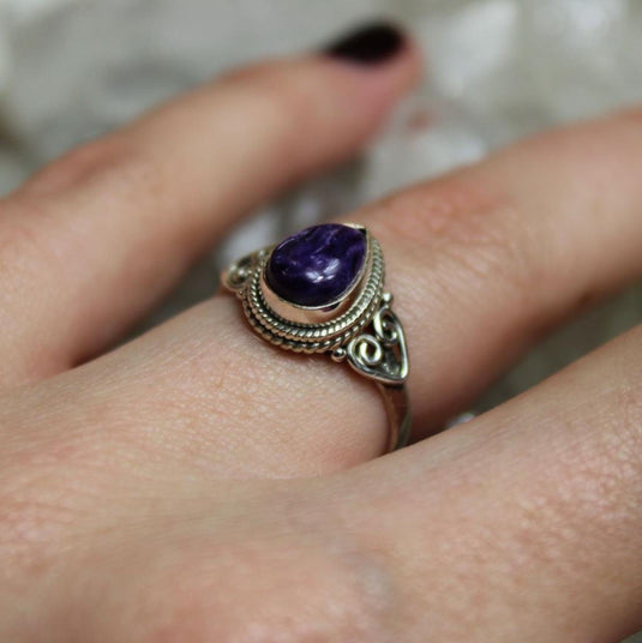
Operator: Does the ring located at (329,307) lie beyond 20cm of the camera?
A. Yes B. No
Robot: B.
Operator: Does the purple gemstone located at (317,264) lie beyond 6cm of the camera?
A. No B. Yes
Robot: B.
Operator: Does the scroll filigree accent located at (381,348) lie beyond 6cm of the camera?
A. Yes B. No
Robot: A.
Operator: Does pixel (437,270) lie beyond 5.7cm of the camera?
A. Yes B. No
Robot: A.
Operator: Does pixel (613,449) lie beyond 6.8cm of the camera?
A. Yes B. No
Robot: A.
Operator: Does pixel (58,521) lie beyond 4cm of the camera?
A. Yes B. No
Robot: A.
